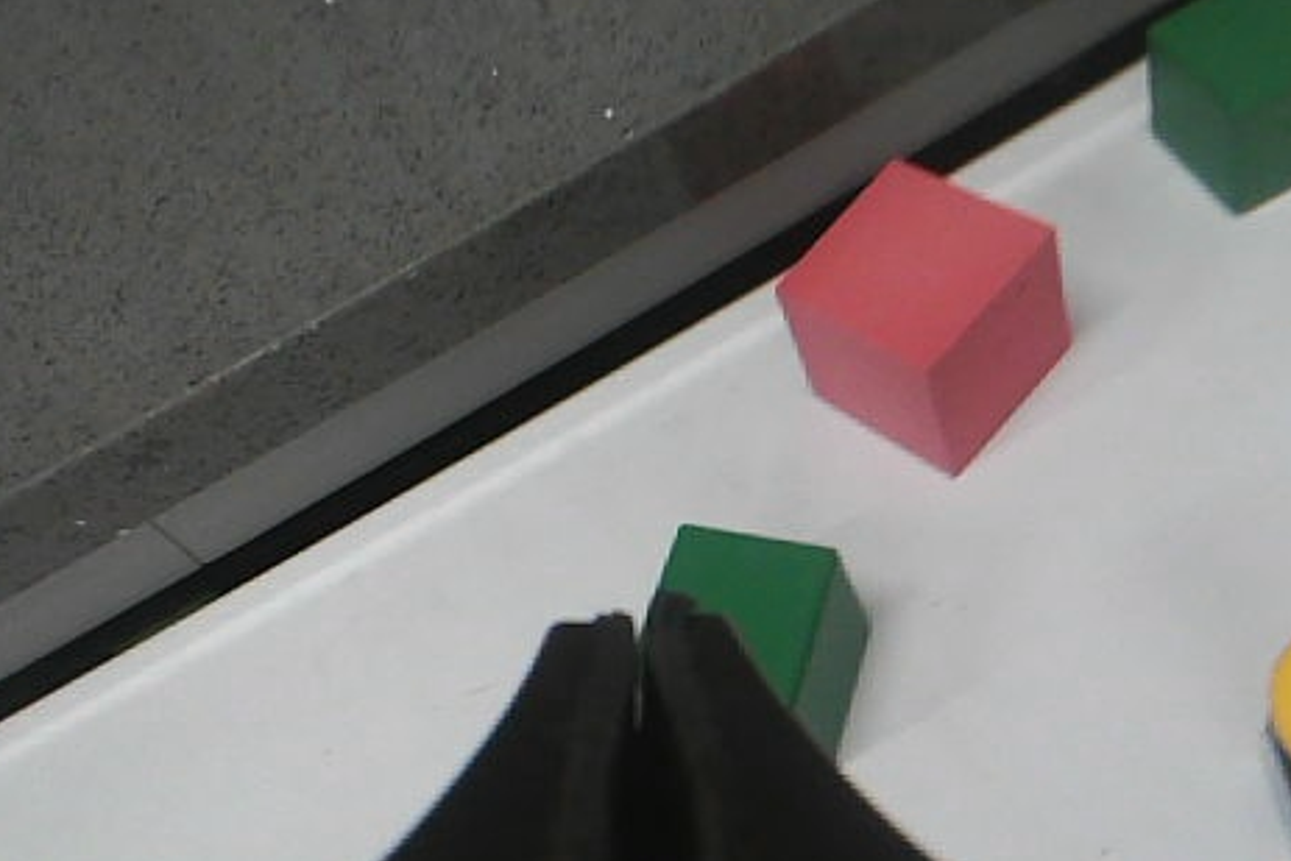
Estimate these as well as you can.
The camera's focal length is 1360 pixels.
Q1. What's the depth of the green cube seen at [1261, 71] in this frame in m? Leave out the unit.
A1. 0.416

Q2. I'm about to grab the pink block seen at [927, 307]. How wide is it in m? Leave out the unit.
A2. 0.082

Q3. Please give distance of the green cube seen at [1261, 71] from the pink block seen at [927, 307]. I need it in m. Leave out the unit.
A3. 0.129

